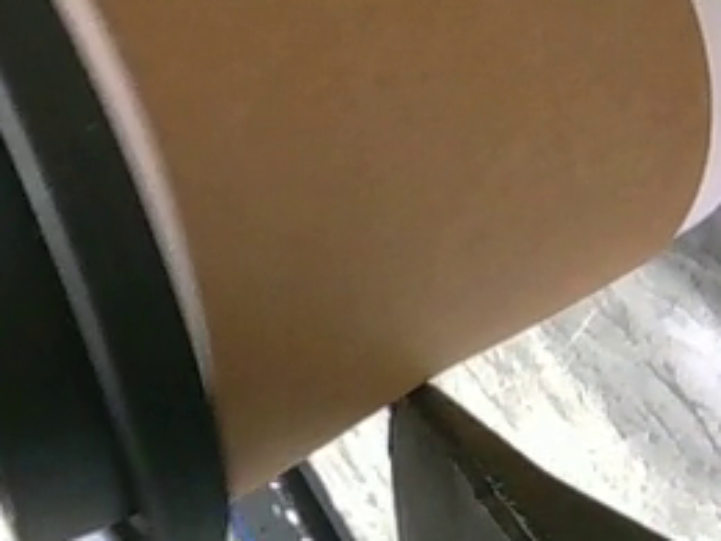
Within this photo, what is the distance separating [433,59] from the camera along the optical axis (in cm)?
11.8

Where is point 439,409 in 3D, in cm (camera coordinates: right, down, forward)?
(0.9, 1.6, 13.1)

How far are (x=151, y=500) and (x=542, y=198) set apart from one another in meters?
0.056

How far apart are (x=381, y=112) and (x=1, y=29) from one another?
3.9cm

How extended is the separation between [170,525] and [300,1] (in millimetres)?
56

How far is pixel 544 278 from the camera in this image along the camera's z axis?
13.7cm

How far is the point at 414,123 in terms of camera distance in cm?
11.6

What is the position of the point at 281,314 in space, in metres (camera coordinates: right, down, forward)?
(-0.008, 0.004, 0.108)

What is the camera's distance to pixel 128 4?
10.2cm

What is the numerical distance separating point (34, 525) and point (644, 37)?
0.298ft

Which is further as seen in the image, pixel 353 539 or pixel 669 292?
pixel 353 539

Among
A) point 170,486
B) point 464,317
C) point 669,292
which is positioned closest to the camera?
point 170,486

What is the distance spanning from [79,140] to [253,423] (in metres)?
0.034

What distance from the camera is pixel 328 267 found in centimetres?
11.0

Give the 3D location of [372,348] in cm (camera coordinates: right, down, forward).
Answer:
(0.1, 0.8, 12.0)

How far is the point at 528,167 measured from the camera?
0.126 metres

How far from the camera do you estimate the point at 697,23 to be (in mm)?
141

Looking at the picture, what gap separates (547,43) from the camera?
127mm

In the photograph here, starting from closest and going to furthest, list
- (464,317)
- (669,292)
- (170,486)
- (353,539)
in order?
1. (170,486)
2. (464,317)
3. (669,292)
4. (353,539)

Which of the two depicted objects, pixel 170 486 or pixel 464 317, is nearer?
pixel 170 486

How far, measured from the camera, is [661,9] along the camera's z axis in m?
0.138

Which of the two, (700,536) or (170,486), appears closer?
(170,486)
